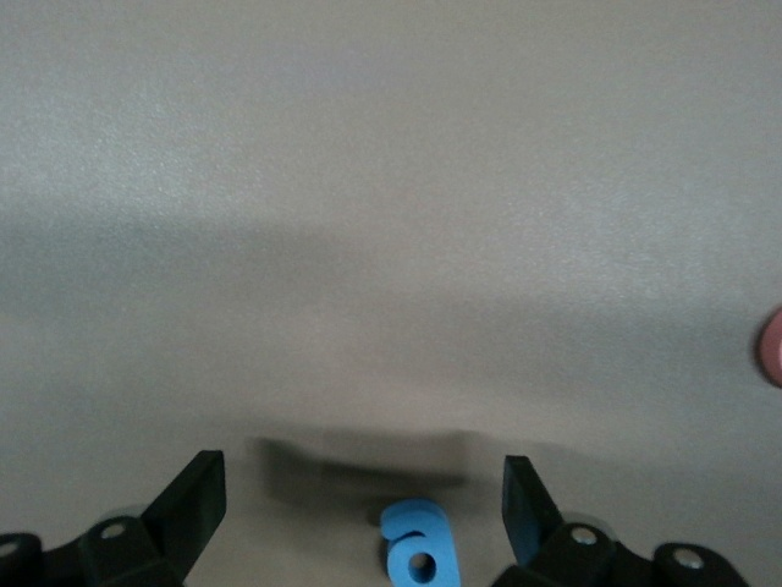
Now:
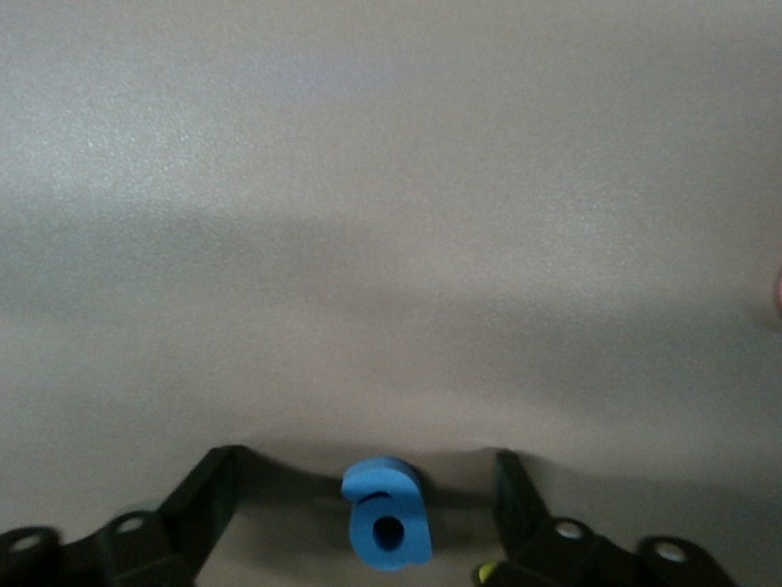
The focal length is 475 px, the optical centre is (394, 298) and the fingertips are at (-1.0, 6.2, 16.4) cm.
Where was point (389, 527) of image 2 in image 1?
[422, 563]
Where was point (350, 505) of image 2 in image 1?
[386, 541]
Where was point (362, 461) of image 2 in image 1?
[397, 501]
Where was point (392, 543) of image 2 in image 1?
[426, 576]
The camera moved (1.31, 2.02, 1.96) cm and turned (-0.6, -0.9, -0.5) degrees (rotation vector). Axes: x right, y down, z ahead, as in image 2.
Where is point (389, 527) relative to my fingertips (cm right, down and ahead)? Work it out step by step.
In image 1: (422, 563)
Lens distortion: small
With the camera's turn undone = (422, 563) rotated by (0.6, 0.9, 0.5) degrees = (427, 557)
Disparity in x = 427 - 389 = 38 px
Pixels from centre = 427 - 394 = 33 px
Depth = (focal length * move right - pixels from centre * move ahead) / disparity = (475 * 1.31 - 33 * 1.96) / 38 = (622.25 - 64.68) / 38 = 557.57 / 38 = 14.7 cm
Right of the camera = (x - centre x) * depth / focal length = (389 - 394) * 14.7 / 475 = -0.2 cm
Down from the camera = (y - centre y) * depth / focal length = (527 - 298) * 14.7 / 475 = 7.1 cm
Offset = (right, down, depth) - fingertips = (-0.2, 7.1, 14.7) - (-1.0, 6.2, 16.4) = (0.8, 0.9, -1.7) cm
Would closing now pinch that exact spot? yes
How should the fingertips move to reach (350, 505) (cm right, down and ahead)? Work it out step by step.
In image 1: (386, 541)
Lens distortion: small
With the camera's turn undone = (386, 541) rotated by (0.6, 0.9, 0.5) degrees = (391, 535)
Disparity in x = 391 - 350 = 41 px
Pixels from centre = 391 - 394 = -3 px
Depth = (focal length * move right - pixels from centre * move ahead) / disparity = (475 * 1.31 - (-3) * 1.96) / 41 = (622.25 - (-5.88)) / 41 = 628.13 / 41 = 15.3 cm
Right of the camera = (x - centre x) * depth / focal length = (350 - 394) * 15.3 / 475 = -1.4 cm
Down from the camera = (y - centre y) * depth / focal length = (505 - 298) * 15.3 / 475 = 6.7 cm
Offset = (right, down, depth) - fingertips = (-1.4, 6.7, 15.3) - (-1.0, 6.2, 16.4) = (-0.4, 0.5, -1.1) cm
Would closing now pinch that exact spot? yes
